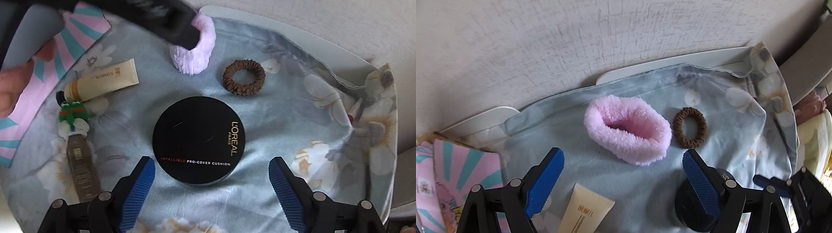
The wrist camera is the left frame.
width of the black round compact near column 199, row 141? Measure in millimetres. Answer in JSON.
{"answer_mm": 74}
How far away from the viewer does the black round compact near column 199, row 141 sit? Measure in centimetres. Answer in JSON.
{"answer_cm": 13.7}
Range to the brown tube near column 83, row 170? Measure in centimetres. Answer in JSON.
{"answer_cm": 13.7}
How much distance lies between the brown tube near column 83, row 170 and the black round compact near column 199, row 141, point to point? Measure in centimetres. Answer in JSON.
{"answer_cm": 12.2}
